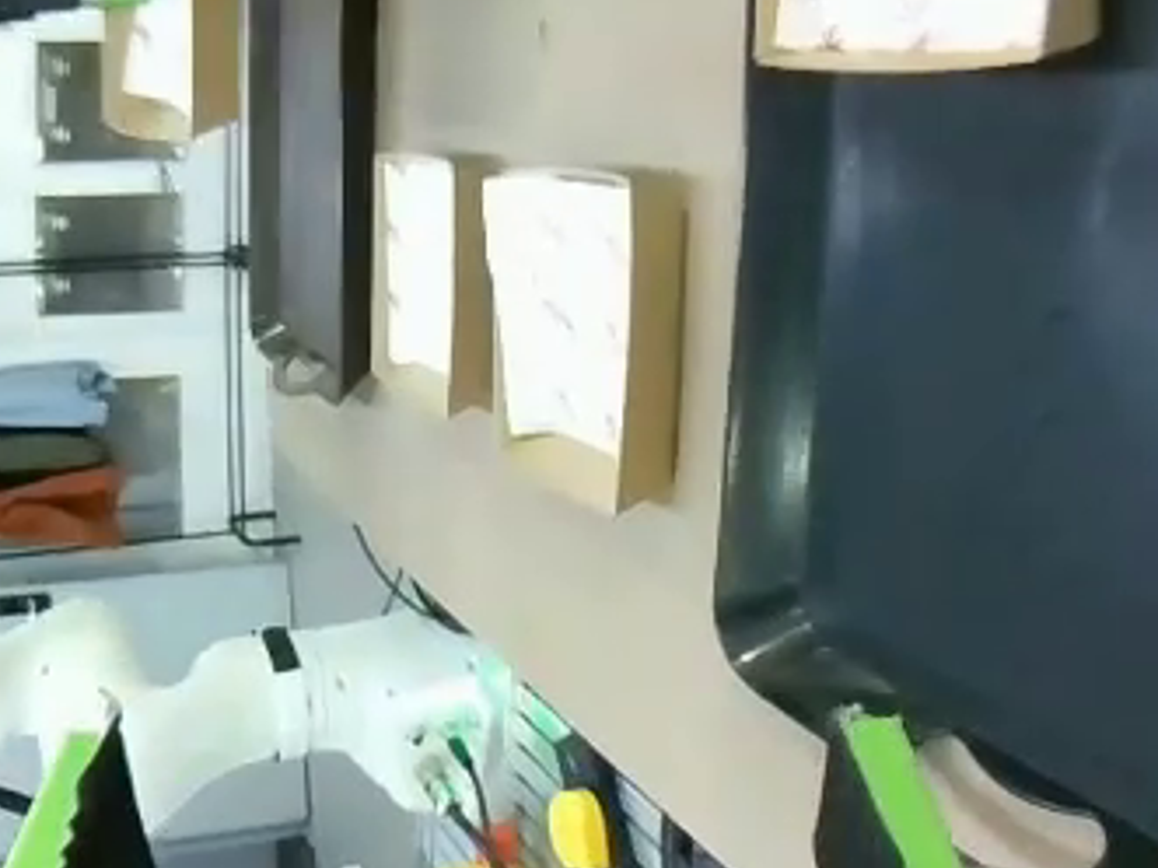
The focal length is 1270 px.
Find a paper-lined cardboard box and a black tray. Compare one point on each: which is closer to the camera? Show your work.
Paper-lined cardboard box: pixel (442, 285), depth ≈ 75.3 cm
Black tray: pixel (334, 82), depth ≈ 93.7 cm
Compare the depths: 75.3 < 93.7
Closer: paper-lined cardboard box
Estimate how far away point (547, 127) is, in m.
0.630
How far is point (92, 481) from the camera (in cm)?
439.4
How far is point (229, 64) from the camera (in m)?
0.624
